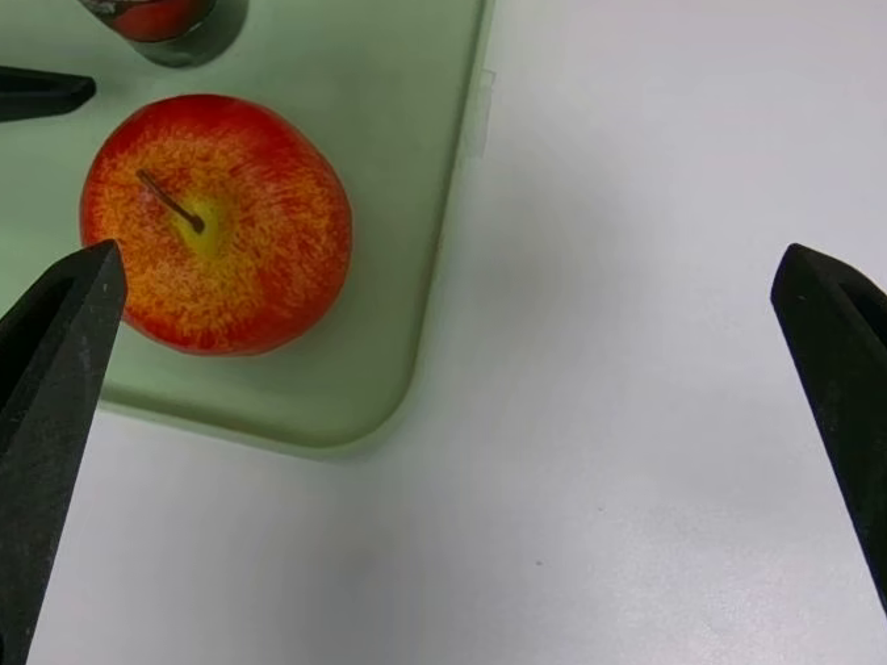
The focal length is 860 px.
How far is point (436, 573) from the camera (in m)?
0.278
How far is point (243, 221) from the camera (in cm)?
23.1
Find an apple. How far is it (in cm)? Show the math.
Location: (216, 197)
Opposite edges: (155, 103), (282, 345)
Apparent span = sqrt((282 - 155)**2 + (345 - 103)**2) = 273 px
Actual span ~ 7.7 cm
Depth = focal length * actual span / apparent span = 860 * 7.7 / 273 = 24.3 cm
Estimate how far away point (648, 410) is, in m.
0.271
